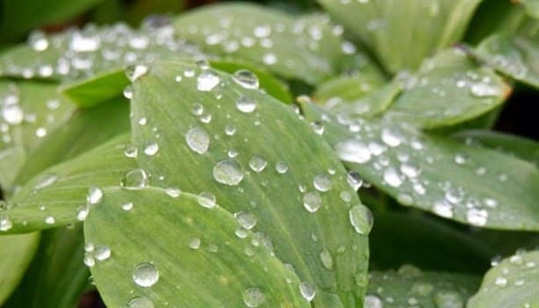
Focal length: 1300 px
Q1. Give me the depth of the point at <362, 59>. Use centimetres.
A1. Approximately 30.3 cm.

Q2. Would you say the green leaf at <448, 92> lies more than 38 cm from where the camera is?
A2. Nope.

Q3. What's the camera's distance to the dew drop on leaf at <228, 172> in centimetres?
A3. Looks like 19.7 cm.

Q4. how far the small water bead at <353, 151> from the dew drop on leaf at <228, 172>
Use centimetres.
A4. approx 3.2 cm

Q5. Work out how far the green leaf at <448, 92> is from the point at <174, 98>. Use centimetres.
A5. About 6.9 cm, straight-line.

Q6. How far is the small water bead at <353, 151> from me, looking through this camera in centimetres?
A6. 22.2 cm.

